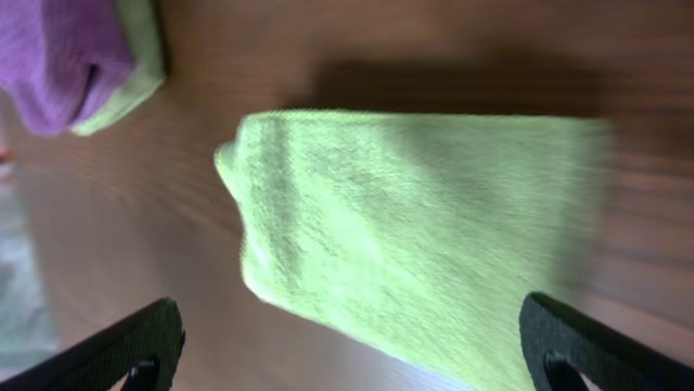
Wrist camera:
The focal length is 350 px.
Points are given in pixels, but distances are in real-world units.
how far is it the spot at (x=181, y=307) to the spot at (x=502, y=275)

~12.8 inches.

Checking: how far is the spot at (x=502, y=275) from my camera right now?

~5.7 inches.

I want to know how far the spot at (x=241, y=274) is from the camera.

~11.1 inches.

